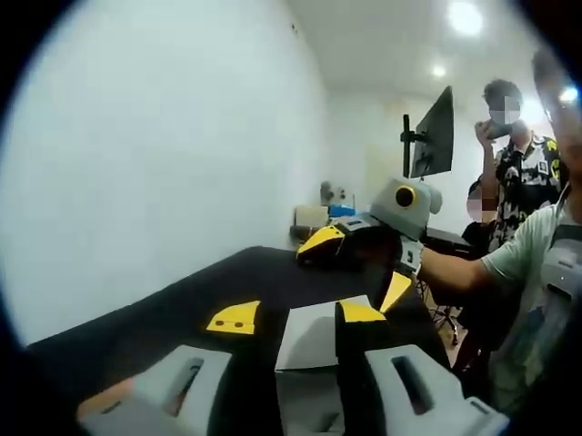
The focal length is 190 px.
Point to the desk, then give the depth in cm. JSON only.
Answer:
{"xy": [182, 313], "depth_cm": 33.6}

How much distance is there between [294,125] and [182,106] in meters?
0.93

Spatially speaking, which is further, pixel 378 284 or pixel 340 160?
pixel 340 160

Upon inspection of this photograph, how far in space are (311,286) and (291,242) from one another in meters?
0.87

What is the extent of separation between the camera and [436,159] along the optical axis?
617mm

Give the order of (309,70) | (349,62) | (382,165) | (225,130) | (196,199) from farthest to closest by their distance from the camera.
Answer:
(382,165)
(349,62)
(309,70)
(225,130)
(196,199)

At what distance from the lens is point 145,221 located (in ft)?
1.20

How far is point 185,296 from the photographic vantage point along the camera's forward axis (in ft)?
1.32

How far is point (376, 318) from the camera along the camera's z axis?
8.2 cm

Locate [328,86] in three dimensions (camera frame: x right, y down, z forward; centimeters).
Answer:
(45.9, -176.3, 214.7)

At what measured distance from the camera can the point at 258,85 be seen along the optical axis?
0.74 metres

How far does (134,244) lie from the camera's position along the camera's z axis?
1.099ft

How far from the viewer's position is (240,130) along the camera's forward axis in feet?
2.27

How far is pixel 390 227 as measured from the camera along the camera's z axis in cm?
22.6

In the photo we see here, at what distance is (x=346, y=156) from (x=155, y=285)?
2.35 m

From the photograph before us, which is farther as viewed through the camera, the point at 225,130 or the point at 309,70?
the point at 309,70

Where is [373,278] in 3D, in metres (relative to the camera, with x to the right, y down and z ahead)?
(0.265, 0.204, 0.593)

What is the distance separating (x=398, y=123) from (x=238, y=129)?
87.39 inches
